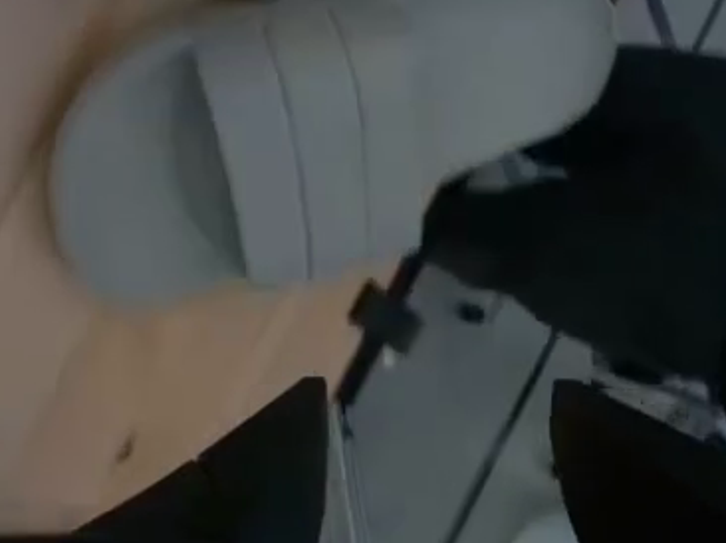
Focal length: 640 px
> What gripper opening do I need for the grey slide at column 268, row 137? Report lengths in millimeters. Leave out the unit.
95
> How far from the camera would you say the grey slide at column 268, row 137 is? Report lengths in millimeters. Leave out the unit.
212
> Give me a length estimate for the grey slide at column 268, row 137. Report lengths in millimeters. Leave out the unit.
242
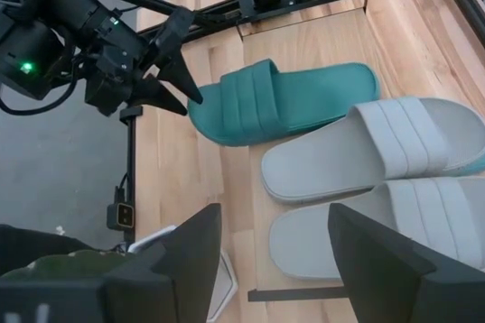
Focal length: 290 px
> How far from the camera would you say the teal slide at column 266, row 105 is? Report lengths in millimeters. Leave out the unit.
364
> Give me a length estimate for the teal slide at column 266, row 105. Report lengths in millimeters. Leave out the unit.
255
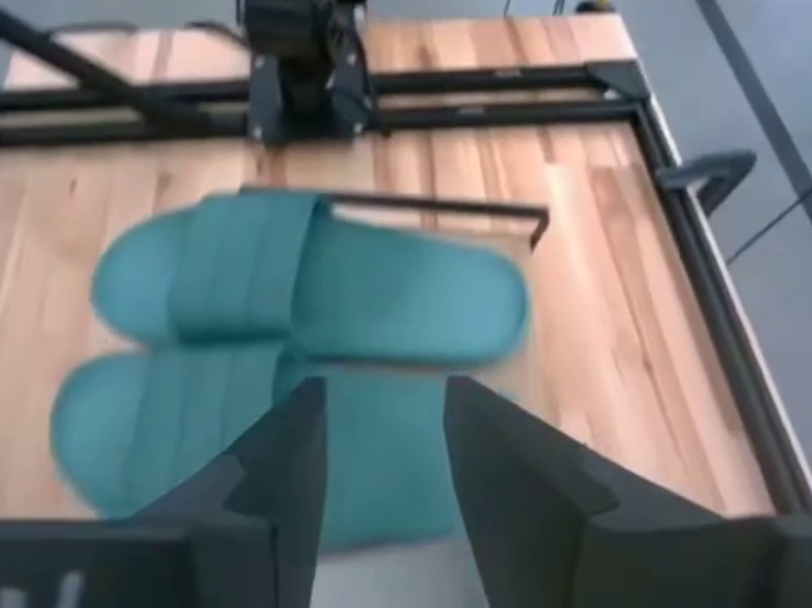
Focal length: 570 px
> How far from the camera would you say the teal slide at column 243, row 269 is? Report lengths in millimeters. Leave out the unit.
308
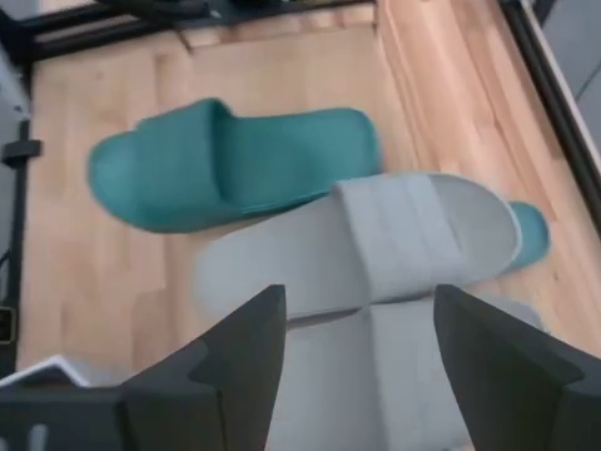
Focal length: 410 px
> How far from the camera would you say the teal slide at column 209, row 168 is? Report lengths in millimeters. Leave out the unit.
315
